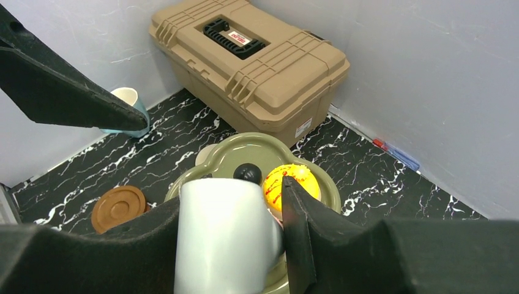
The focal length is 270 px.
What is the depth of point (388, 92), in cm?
58.0
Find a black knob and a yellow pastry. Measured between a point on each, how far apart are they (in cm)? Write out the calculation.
Black knob: pixel (247, 171), depth ≈ 25.5 cm
Yellow pastry: pixel (273, 193), depth ≈ 28.7 cm
Offset in the image plane ≈ 3.7 cm
Depth offset = 28.7 − 25.5 = 3.2 cm
Straight-line distance = √(offset in the image plane² + depth offset²) = √(3.7² + 3.2²) = 4.9 cm
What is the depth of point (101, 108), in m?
0.164
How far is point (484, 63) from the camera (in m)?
0.424
